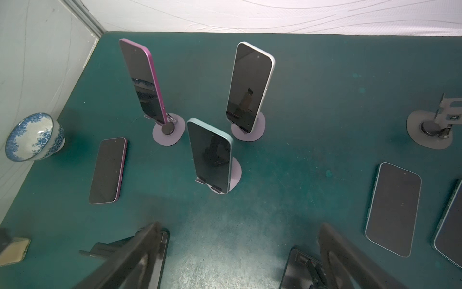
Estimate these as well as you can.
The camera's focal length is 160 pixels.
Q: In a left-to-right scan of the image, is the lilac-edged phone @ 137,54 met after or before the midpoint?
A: before
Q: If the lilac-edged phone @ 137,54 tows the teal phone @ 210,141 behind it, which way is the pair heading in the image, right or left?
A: left
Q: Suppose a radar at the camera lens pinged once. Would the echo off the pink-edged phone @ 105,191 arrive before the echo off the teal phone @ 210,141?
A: no
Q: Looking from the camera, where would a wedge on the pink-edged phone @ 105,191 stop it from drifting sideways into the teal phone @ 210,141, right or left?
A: right
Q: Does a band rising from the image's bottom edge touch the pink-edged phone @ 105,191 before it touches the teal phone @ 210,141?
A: yes
